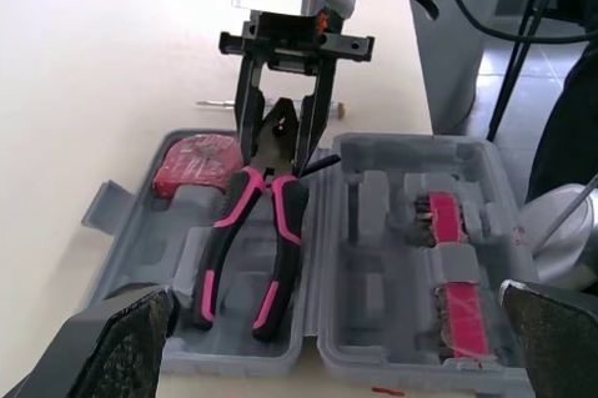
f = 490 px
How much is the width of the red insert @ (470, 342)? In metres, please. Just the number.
0.017
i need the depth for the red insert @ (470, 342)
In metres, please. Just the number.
0.230
